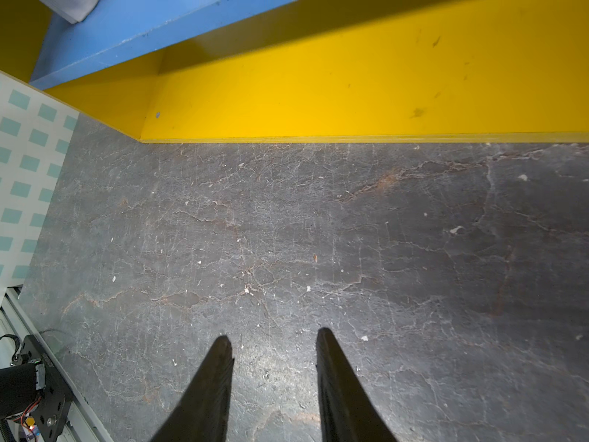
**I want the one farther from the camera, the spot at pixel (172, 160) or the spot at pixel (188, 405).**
spot at pixel (172, 160)

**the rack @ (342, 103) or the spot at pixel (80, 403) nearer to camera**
rack @ (342, 103)

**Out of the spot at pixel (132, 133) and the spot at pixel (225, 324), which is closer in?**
spot at pixel (225, 324)

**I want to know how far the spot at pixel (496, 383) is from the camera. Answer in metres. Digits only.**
0.160

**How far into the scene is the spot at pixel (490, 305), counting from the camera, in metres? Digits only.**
0.167

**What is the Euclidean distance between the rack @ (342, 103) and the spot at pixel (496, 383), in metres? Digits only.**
0.208

